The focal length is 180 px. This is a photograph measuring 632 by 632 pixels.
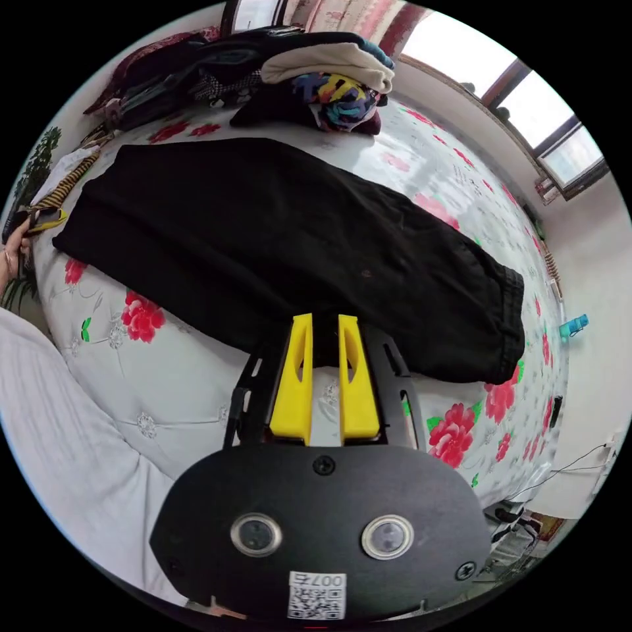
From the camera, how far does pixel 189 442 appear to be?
16.0 cm

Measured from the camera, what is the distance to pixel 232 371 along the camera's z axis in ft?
0.625

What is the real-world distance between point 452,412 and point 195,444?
380 millimetres

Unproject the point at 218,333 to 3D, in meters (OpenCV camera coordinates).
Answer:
(-0.111, 0.014, 0.192)

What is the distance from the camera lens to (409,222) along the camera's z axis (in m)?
0.269

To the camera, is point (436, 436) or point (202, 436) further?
point (436, 436)

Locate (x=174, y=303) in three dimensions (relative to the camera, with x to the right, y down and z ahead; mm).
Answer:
(-173, -21, 185)

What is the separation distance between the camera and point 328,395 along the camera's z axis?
0.209 metres

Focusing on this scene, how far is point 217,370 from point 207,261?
12.9 cm

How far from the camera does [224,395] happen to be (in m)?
0.183

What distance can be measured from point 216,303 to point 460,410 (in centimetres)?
41.2

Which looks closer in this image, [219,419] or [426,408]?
[219,419]

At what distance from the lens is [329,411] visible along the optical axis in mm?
206

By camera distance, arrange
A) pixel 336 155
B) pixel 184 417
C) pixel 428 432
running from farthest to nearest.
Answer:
pixel 336 155
pixel 428 432
pixel 184 417

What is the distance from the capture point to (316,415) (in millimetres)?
202

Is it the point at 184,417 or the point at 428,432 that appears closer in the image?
the point at 184,417

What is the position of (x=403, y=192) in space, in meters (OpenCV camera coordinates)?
(0.182, -0.268, 0.308)

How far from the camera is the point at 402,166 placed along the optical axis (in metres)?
0.337

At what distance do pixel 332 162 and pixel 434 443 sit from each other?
54.0 cm

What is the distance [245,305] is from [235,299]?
1.4cm

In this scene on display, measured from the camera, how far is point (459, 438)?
0.232 m

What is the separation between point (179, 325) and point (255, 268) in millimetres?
117

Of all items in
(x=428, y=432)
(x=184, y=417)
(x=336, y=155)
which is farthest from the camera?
(x=336, y=155)
